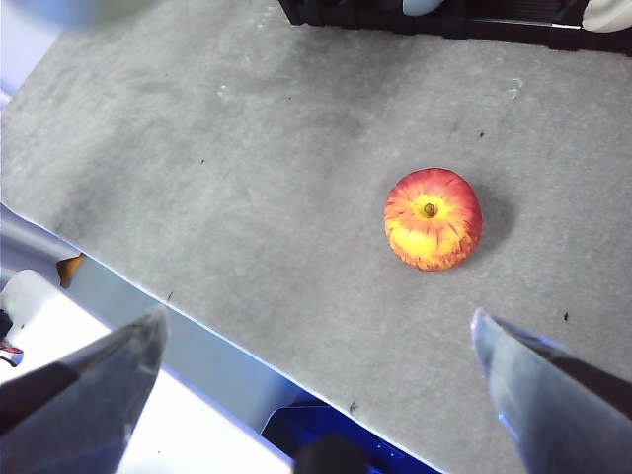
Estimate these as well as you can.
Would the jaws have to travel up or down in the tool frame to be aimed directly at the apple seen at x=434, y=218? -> Down
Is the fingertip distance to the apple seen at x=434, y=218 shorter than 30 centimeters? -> Yes
